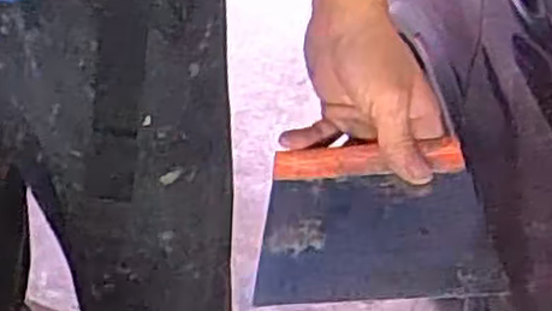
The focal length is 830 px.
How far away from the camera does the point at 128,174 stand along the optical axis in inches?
25.28

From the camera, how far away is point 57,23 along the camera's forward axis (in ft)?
1.873

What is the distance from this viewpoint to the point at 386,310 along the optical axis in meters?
2.381

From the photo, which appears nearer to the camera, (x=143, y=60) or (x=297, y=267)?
(x=297, y=267)

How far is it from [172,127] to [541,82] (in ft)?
3.412

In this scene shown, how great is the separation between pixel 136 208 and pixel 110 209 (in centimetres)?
2.1

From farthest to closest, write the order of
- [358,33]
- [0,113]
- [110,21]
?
[0,113]
[110,21]
[358,33]

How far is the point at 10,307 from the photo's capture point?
1024 mm

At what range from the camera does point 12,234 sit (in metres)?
0.996

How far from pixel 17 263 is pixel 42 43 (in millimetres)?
526

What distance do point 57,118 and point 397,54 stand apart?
26.5cm

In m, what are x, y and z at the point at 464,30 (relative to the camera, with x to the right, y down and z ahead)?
(0.391, -0.259, 1.725)

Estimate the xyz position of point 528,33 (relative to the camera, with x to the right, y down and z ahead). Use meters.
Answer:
(0.464, -0.225, 1.529)

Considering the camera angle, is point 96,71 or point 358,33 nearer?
point 358,33

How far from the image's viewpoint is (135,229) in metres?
0.677

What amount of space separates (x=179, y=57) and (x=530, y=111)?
107.0 centimetres

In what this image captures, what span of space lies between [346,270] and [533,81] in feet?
3.683

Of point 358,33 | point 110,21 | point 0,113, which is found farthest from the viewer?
point 0,113

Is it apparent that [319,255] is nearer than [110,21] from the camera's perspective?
Yes

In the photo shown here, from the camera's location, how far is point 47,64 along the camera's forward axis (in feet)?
1.932

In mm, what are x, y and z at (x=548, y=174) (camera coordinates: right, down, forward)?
(487, 34, 1492)

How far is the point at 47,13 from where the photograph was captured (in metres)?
0.567

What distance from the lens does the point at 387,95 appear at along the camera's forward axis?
505 millimetres
